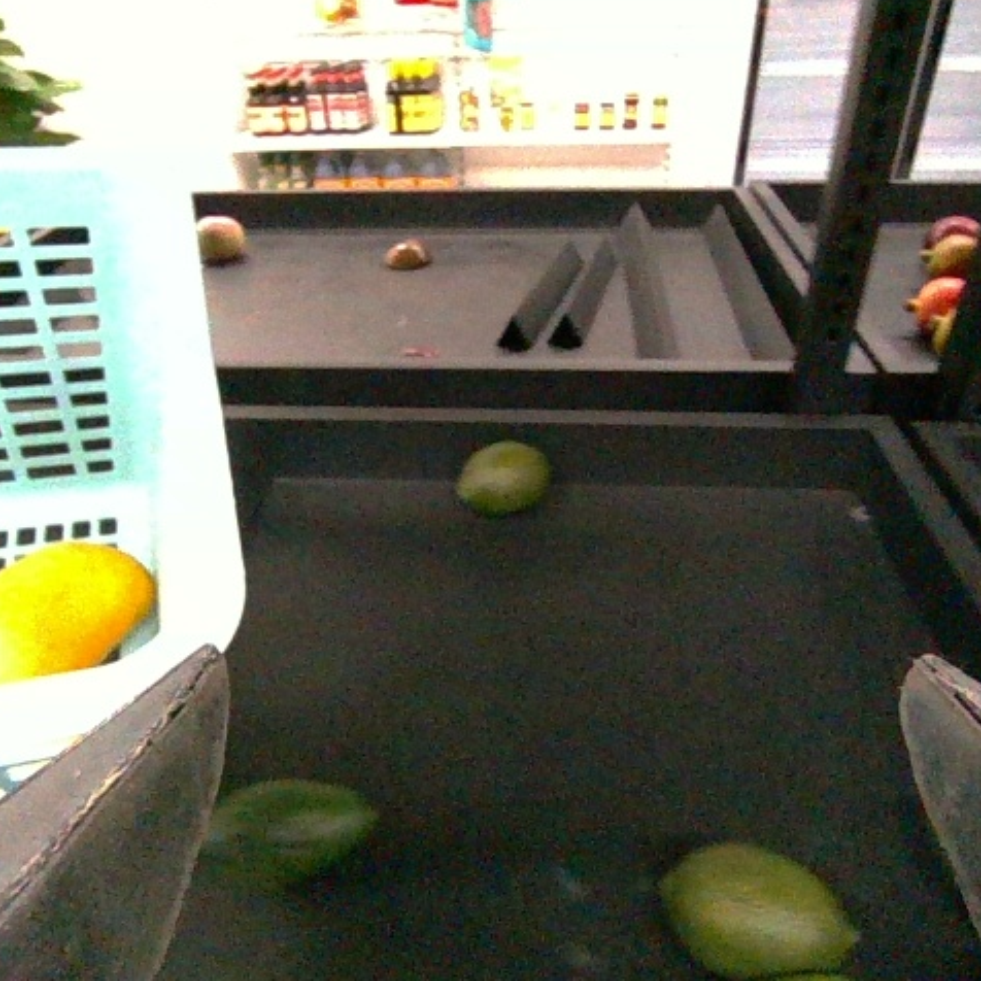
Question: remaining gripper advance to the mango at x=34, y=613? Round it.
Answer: 19 cm more.

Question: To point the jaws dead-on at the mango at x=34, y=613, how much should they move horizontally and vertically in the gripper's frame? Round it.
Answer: Go 20 cm to the left and 14 cm down.

